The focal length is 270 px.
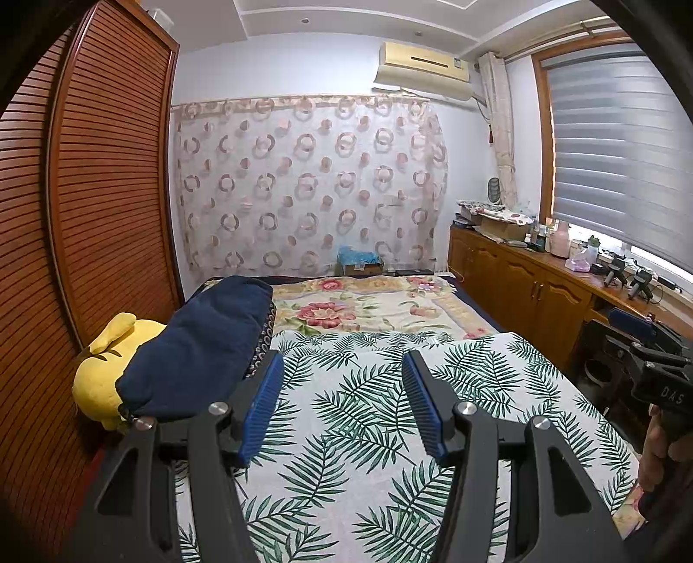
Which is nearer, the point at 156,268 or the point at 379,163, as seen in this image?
the point at 156,268

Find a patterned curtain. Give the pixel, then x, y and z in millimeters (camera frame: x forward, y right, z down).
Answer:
(302,182), at (1952, -321, -824)

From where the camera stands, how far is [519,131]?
1592mm

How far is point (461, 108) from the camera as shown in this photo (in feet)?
6.128

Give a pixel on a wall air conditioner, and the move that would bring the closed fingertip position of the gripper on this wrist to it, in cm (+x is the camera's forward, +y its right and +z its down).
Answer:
[422,69], offset (141.1, 63.2, -179.3)

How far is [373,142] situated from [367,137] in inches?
2.38

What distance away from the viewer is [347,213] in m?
2.099

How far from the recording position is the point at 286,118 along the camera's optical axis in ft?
5.687

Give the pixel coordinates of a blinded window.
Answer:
(619,147)

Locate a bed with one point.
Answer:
(381, 433)

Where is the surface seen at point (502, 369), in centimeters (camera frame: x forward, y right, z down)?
(40.9, 28.9, 14.8)

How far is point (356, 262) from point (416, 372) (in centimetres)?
200.5

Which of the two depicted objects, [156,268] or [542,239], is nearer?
[156,268]

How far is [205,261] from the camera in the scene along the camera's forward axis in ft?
6.650

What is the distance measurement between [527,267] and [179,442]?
70.72 inches

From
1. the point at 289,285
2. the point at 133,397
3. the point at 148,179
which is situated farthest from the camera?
the point at 289,285

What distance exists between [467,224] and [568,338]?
131.2 cm

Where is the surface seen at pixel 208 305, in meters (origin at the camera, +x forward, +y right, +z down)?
(0.390, -0.218, 0.028)

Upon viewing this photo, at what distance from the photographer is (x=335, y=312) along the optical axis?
1.220 meters

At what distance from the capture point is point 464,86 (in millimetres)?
1635

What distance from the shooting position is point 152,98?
70.4 cm
